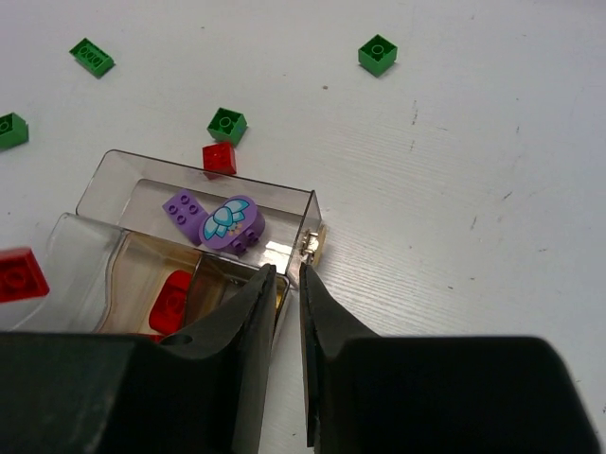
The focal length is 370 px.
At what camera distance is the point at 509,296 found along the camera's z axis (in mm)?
329

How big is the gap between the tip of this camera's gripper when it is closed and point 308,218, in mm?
174

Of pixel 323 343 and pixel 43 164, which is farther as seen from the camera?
pixel 43 164

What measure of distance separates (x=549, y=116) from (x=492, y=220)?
5.40 inches

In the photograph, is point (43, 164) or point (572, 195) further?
point (43, 164)

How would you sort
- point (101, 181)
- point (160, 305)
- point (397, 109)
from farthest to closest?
point (397, 109)
point (101, 181)
point (160, 305)

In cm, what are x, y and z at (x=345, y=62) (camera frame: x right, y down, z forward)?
(5.1, -20.6, 44.8)

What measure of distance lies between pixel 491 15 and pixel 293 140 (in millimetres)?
286

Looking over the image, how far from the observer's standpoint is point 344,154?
0.405 m

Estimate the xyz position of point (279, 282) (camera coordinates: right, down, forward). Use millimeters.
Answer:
(-20, 42, 317)

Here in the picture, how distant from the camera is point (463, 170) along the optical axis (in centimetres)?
37.8

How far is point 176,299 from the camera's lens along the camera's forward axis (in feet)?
1.139

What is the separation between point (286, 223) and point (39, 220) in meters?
0.299

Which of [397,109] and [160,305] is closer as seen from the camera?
[160,305]

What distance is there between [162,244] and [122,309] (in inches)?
3.31

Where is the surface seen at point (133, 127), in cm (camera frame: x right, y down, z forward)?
(-21.4, -13.3, 46.3)

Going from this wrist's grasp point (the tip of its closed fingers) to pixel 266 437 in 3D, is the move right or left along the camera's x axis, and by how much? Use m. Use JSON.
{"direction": "left", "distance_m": 0.026}

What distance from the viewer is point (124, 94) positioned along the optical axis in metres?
0.485

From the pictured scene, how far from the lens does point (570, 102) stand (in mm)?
387

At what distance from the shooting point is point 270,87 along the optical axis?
0.452 metres

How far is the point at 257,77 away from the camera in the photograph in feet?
1.511

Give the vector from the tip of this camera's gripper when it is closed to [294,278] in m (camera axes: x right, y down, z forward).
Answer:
(-0.001, 0.024, 0.177)

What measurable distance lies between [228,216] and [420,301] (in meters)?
0.198

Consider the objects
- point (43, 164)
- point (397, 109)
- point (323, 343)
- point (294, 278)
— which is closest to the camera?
point (323, 343)

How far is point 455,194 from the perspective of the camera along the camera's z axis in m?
0.370

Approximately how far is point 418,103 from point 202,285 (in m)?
0.303

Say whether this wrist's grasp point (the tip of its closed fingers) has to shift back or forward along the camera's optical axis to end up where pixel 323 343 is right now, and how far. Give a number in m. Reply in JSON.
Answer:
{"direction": "back", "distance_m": 0.075}
